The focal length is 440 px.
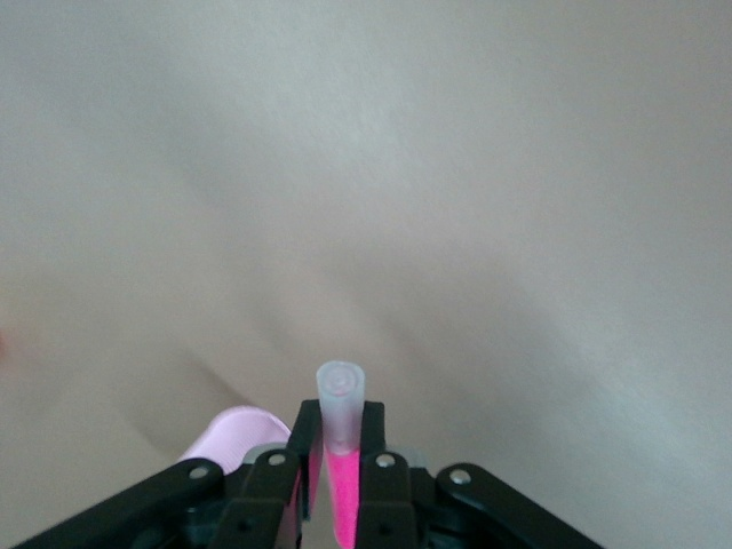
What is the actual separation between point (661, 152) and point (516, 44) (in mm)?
127

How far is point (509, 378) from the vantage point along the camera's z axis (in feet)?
1.128

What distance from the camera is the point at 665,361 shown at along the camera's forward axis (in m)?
0.331

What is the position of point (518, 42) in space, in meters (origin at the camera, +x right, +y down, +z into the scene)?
(0.104, -0.165, 0.307)

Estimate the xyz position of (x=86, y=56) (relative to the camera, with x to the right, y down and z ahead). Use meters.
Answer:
(-0.216, -0.170, 0.335)

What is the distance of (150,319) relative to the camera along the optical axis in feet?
1.194

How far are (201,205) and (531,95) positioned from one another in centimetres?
25.8

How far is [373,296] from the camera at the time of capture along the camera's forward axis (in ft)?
1.129

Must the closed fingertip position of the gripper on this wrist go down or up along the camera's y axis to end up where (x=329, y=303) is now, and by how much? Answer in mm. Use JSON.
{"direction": "up", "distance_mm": 43}

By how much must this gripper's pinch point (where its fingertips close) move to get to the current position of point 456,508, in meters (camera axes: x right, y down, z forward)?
(0.031, -0.008, -0.060)

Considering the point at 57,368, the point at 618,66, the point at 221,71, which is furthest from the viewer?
the point at 57,368

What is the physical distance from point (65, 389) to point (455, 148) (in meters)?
0.383

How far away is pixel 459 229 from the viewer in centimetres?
33.0

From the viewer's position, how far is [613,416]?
0.341 metres

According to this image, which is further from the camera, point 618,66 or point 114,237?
point 114,237

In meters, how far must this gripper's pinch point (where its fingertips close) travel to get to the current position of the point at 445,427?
0.211

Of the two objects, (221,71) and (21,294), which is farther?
(21,294)

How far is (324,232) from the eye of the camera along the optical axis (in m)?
0.340

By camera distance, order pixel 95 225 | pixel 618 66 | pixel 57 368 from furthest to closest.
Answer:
1. pixel 57 368
2. pixel 95 225
3. pixel 618 66

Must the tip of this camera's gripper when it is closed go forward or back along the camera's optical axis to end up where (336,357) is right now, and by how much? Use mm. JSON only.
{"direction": "forward", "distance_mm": 190}

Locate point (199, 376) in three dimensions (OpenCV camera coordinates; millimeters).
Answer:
(-141, 81, 368)

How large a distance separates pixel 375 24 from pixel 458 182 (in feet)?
0.414

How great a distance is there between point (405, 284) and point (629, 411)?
0.652 feet

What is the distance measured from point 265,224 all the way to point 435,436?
0.215m

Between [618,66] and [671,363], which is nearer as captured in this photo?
[618,66]

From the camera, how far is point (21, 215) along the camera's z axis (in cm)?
36.0

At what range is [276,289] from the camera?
13.78 inches
